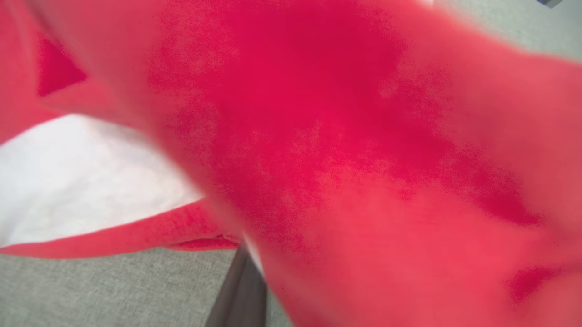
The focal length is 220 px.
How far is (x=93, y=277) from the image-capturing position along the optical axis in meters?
0.09

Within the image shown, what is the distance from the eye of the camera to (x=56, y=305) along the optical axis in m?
0.08

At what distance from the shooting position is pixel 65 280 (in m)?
0.08

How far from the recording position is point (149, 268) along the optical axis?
0.09 meters

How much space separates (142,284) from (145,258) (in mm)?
10

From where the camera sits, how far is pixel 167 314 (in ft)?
0.29

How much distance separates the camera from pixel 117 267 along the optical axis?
88 mm

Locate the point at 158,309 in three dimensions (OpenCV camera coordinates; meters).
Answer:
(-0.054, 0.055, 0.088)

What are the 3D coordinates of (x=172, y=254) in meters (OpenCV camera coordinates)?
(-0.050, 0.034, 0.093)

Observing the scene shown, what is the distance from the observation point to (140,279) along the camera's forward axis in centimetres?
8.9

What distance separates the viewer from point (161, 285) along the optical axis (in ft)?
0.29

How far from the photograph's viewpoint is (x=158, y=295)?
89 millimetres

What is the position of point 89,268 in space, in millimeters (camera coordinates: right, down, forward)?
(-81, 38, 86)
